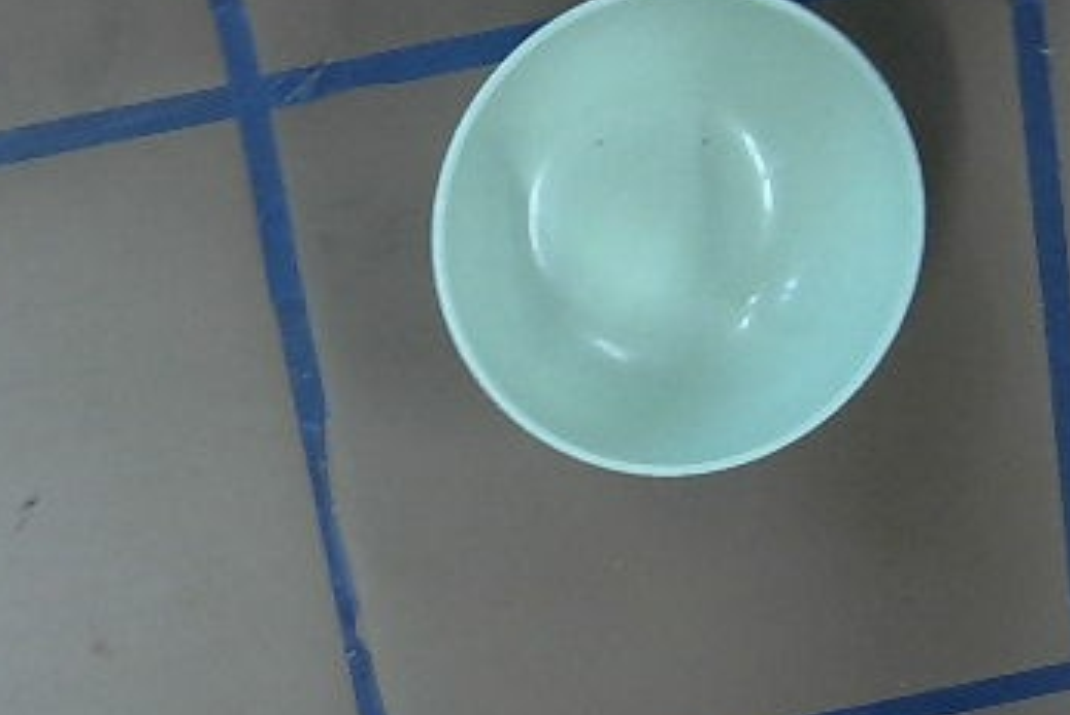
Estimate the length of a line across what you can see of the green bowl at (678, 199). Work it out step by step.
Real span ≈ 13.5 cm
Opposite edges: (434, 227), (923, 227)
Span in the image = 923 - 434 = 489 px
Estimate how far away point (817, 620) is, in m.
0.477
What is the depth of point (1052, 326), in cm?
46.1
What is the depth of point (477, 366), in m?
0.397
